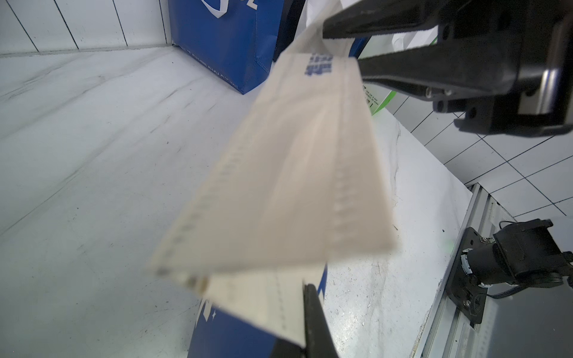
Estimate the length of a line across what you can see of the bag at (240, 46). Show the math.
Physical size: about 19.6 cm
Edge pixels: (180, 46), (275, 46)
Size in the image = 275 - 180 = 95 px
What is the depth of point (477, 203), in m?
0.55
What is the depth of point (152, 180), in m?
0.28
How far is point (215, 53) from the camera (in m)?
0.39
